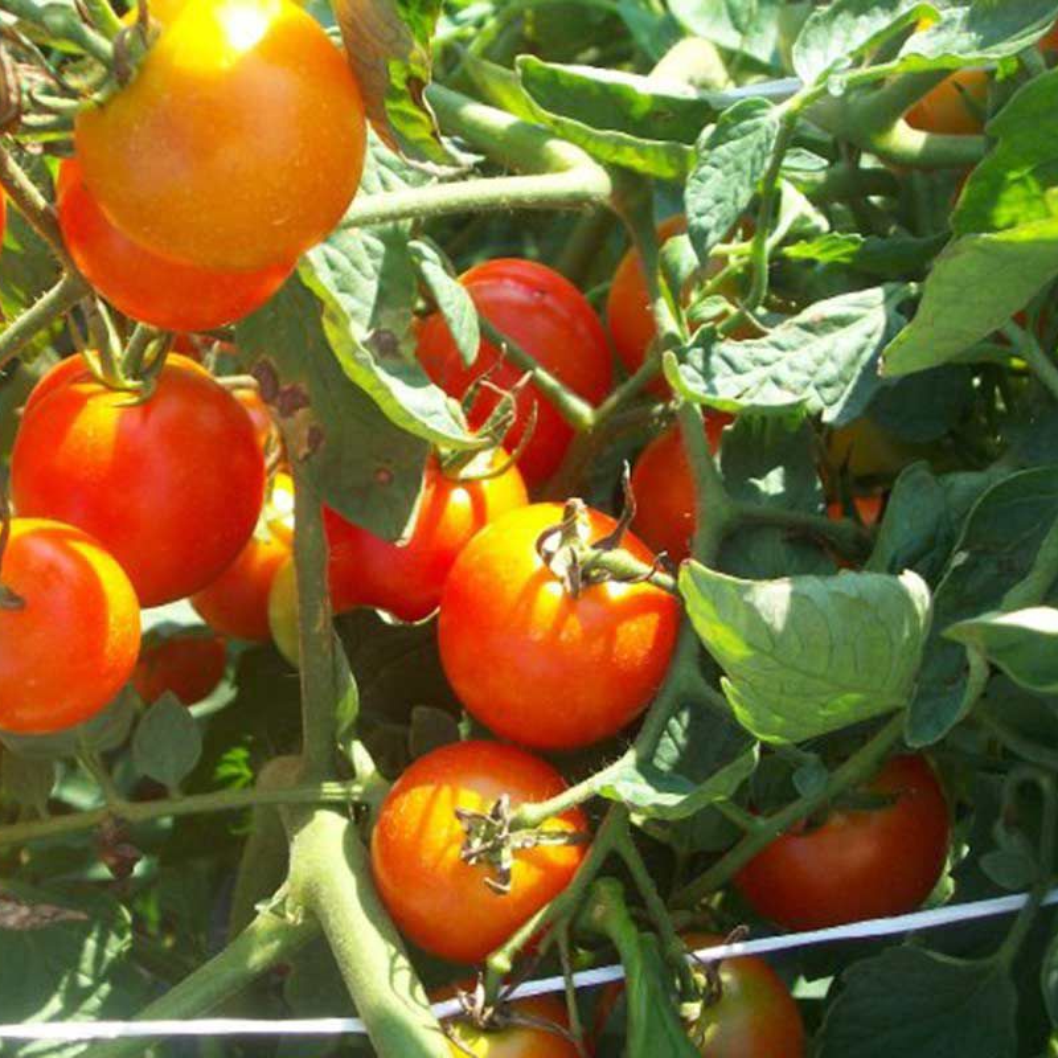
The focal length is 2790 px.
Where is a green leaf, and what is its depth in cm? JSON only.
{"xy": [812, 644], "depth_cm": 59.2}
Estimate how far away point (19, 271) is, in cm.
70.9
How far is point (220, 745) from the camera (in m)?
0.809
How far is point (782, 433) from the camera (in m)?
0.690
